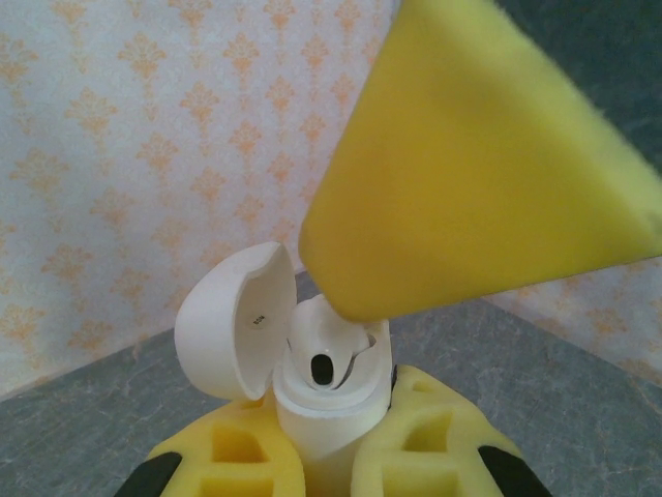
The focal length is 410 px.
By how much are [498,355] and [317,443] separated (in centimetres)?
65.5

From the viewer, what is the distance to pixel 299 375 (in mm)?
69

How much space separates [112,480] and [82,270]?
0.270 metres

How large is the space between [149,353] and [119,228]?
196 mm

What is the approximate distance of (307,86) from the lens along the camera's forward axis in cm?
69.3

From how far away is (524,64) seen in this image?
0.112 feet

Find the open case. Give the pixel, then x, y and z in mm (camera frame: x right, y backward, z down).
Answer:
[229, 323], at (-15, -62, 11)

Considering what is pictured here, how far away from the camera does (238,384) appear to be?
63mm

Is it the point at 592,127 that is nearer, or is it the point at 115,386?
the point at 592,127

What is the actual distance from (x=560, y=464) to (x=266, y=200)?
0.573m

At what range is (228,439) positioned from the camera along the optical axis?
6.9 centimetres

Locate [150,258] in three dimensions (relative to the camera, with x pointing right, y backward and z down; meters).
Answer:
(-0.266, -0.616, 0.013)

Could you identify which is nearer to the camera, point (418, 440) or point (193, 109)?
point (418, 440)

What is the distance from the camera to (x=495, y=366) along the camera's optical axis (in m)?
0.624

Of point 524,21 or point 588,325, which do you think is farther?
point 588,325

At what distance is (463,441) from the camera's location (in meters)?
0.062

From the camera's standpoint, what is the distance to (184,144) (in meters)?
0.585

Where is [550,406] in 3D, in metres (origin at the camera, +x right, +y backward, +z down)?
(0.312, -0.559, 0.217)
